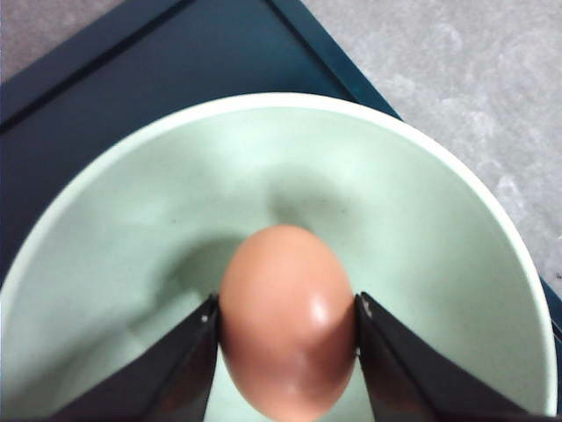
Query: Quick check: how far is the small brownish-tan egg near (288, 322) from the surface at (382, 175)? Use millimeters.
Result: about 52 millimetres
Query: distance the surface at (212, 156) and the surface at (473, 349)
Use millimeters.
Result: about 94 millimetres
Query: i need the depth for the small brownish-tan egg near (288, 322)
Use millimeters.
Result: about 107 millimetres
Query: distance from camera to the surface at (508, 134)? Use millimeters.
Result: about 182 millimetres
